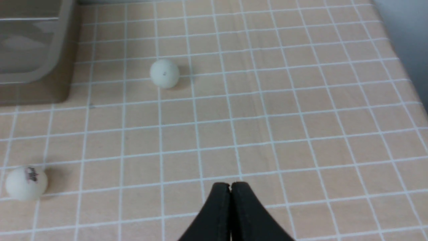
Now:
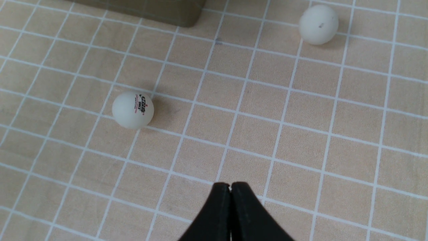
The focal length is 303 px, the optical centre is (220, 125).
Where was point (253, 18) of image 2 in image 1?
[117, 81]
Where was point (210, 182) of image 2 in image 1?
[114, 222]
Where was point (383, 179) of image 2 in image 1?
[244, 169]
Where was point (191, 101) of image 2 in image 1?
[80, 161]
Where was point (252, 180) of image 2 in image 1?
[149, 206]
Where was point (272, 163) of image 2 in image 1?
[161, 186]
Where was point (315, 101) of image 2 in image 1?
[181, 129]
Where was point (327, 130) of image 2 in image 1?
[195, 147]
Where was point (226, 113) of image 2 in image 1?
[113, 161]
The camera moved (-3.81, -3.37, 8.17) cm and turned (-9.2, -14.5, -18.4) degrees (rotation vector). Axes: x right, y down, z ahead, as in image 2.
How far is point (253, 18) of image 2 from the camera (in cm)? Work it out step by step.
Same point in image 1: (117, 81)
Lens distortion: small
With the camera's turn undone = (117, 81) rotated by (9.2, 14.5, 18.4) degrees = (220, 15)
Parallax in x = 220 - 253 = -33 px
Pixels from centre = 220 - 220 = 0 px
Depth = (focal length * move right - pixels from centre * move ahead) / parallax = (303 * (-3.81) - 0 * 8.17) / (-33) = (-1154.43 - 0) / (-33) = -1154.43 / (-33) = 35.0 cm
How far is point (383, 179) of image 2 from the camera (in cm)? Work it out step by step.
Same point in image 1: (244, 169)
Lens distortion: small
With the camera's turn undone = (244, 169) rotated by (9.2, 14.5, 18.4) degrees = (314, 140)
Parallax in x = 314 - 383 = -69 px
Pixels from centre = 314 - 220 = 94 px
Depth = (focal length * move right - pixels from centre * move ahead) / parallax = (303 * (-3.81) - 94 * 8.17) / (-69) = (-1154.43 - 767.98) / (-69) = -1922.41 / (-69) = 27.9 cm
